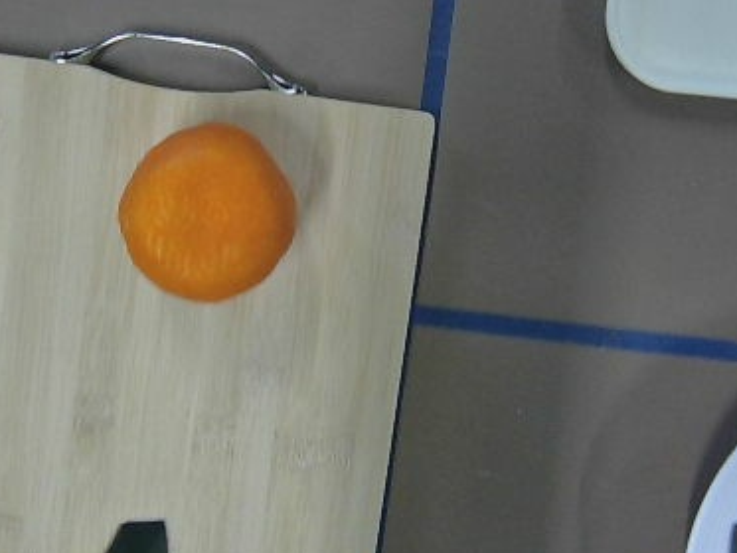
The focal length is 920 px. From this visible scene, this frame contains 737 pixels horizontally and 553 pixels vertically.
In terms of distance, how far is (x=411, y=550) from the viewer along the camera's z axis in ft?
1.522

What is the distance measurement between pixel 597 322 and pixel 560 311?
19 mm

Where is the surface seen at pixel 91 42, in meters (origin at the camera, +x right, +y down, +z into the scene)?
(-0.128, -0.108, 0.419)

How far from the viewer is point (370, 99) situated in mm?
425

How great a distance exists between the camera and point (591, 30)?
1.377 ft

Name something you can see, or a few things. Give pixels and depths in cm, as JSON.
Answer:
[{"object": "orange", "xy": [208, 210], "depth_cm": 35.5}]

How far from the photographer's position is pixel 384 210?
421 millimetres

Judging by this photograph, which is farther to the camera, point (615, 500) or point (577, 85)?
point (615, 500)

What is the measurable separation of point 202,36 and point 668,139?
22.3cm

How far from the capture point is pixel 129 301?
427 mm

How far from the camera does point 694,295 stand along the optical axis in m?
0.443

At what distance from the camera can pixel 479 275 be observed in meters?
0.440

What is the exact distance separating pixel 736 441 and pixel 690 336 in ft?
0.192

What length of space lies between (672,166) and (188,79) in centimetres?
23.0

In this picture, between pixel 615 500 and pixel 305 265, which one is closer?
pixel 305 265

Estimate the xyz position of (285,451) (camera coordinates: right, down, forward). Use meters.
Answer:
(-0.040, 0.083, 0.441)

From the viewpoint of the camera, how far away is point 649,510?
46.2 cm
